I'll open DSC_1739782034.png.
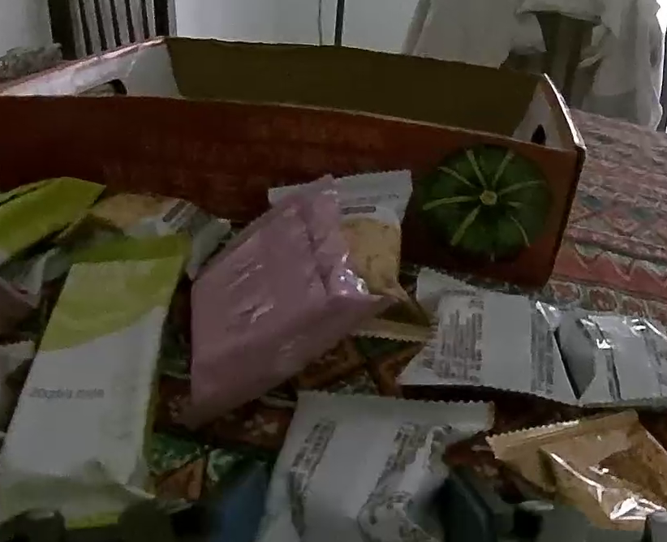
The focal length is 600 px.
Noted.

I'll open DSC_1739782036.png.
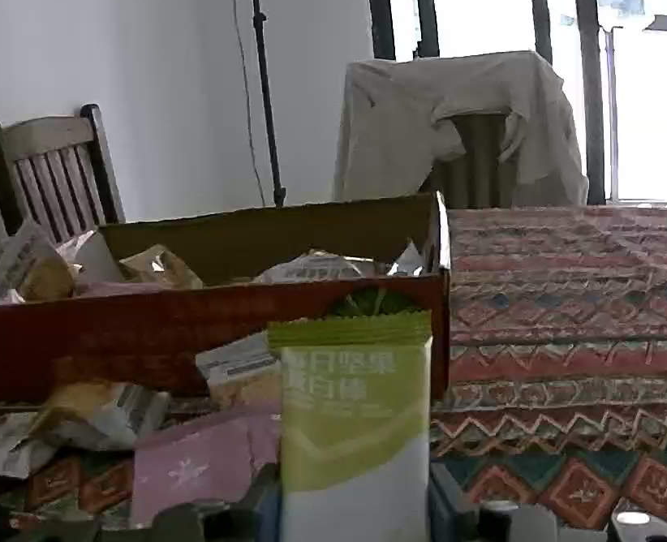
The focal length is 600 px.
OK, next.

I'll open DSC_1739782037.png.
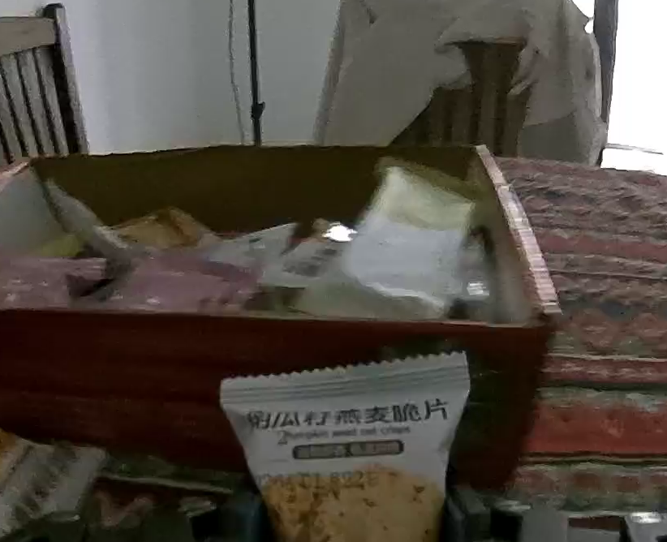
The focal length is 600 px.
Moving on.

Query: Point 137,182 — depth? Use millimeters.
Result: 414
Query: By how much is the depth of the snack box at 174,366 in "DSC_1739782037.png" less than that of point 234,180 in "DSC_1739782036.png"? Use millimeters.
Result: 1864
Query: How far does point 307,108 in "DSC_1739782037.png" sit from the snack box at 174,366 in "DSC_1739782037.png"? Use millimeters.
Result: 1767
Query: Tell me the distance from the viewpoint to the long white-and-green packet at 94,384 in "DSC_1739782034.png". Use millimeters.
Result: 171
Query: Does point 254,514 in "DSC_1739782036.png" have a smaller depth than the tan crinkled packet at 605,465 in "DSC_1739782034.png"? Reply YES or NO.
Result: YES
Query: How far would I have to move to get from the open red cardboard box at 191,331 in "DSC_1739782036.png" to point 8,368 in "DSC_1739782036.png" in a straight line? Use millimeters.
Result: 146
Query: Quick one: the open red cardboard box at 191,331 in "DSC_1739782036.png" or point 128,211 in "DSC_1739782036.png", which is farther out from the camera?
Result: point 128,211 in "DSC_1739782036.png"
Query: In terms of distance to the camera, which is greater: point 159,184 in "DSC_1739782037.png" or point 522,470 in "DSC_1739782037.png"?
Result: point 159,184 in "DSC_1739782037.png"
